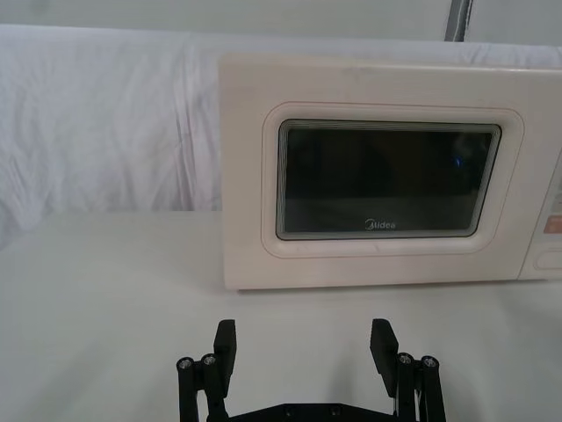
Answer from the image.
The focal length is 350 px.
[request] Please tell me the depth of the surface at <226, 199> as seen from the camera. I need it in inches.
[reply] Depth: 13.6 in.
[request] For my depth test, please say which of the white cloth backdrop seen at <106, 123> and the surface at <165, 287> is the farther object.
[reply] The white cloth backdrop seen at <106, 123>, it's more distant.
[request] By how much does the camera's distance to the surface at <172, 167> exceed its distance to the surface at <372, 290>, in inches?
[reply] Just about 10.7 in.
